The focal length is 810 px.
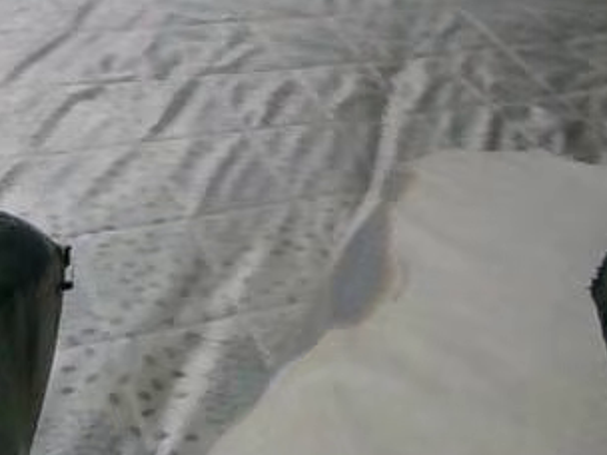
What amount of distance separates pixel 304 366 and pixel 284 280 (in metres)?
0.213

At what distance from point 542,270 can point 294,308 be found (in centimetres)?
21.3

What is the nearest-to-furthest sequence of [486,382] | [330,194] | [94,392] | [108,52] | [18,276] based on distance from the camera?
[18,276], [486,382], [94,392], [330,194], [108,52]

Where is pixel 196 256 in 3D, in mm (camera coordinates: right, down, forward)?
(-78, 21, 596)

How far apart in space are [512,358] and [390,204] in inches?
6.76

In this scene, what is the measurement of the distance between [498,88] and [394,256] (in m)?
0.462

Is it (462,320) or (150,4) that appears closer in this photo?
(462,320)

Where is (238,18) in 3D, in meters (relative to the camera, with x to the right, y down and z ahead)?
(-0.068, -0.220, 0.861)

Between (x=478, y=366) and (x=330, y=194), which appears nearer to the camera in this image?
(x=478, y=366)

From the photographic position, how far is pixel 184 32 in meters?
0.821

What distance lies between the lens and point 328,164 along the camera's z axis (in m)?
0.706

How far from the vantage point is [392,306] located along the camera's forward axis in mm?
400

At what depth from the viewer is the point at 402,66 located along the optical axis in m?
0.851

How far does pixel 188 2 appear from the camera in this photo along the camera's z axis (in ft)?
2.846

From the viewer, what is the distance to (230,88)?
0.763 meters

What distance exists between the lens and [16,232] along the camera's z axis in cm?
8.8

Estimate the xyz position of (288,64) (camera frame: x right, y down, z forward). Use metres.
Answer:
(-0.015, -0.162, 0.815)

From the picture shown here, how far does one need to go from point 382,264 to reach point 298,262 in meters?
0.176

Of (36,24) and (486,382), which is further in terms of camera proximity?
(36,24)

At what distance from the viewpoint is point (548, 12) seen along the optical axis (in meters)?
0.999

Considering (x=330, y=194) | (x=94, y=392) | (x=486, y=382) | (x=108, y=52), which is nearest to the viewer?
(x=486, y=382)

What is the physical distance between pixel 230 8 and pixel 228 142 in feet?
0.780

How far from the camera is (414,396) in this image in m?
0.346
